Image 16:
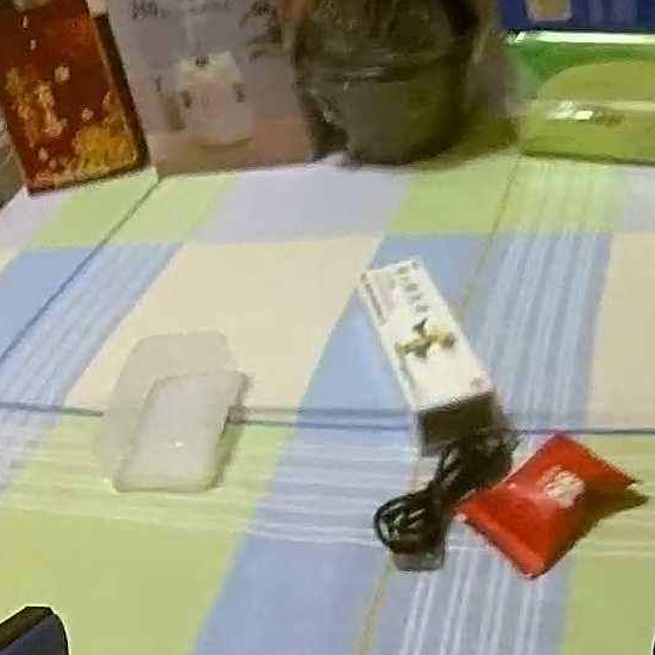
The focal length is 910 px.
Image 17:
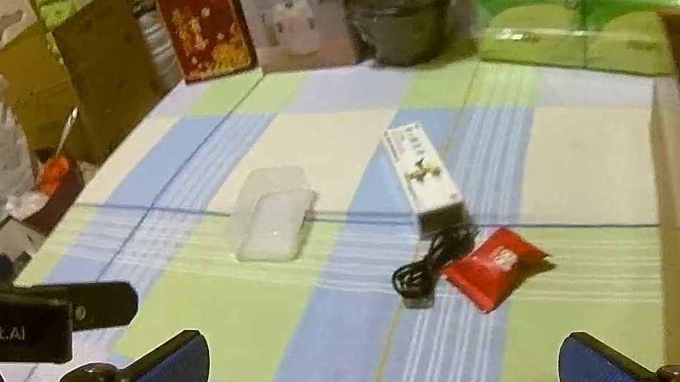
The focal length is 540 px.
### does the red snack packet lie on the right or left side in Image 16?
right

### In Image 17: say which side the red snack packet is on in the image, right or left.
right

